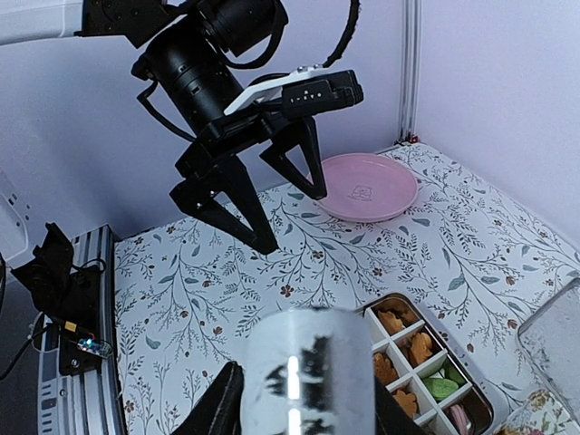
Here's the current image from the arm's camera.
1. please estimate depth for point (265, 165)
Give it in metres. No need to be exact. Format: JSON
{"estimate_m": 0.62}
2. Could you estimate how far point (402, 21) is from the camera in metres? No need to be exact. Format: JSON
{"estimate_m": 0.56}
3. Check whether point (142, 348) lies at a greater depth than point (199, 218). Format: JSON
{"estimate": true}
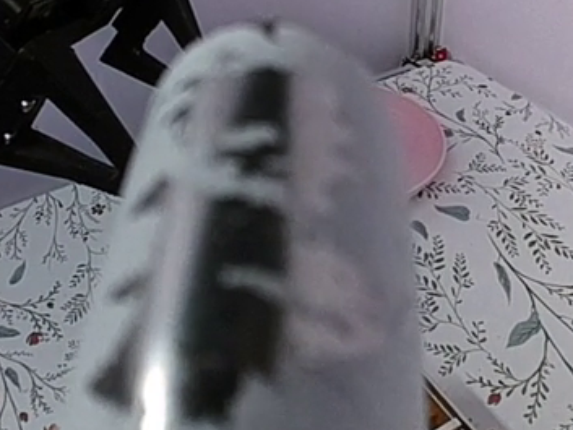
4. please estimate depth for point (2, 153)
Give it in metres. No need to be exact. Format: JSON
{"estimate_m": 0.21}
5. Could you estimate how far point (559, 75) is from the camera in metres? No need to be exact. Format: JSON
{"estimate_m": 0.55}
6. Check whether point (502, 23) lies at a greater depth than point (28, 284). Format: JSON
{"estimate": true}
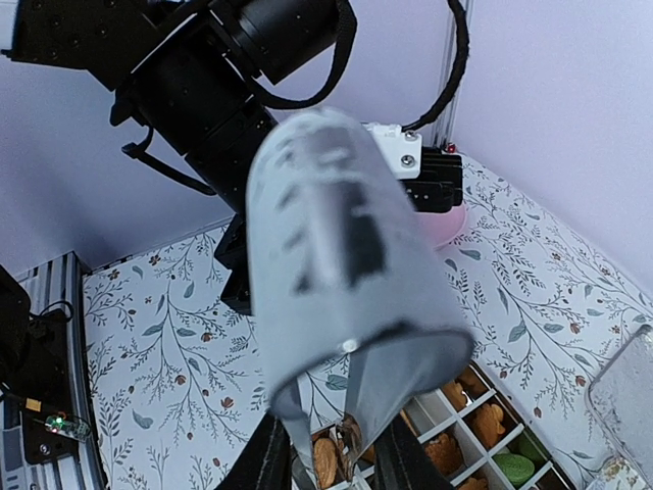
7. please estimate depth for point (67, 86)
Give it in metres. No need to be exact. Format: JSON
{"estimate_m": 0.32}
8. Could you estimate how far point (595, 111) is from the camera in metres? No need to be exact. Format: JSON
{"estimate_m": 0.39}
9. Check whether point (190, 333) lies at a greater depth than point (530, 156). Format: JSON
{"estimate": false}
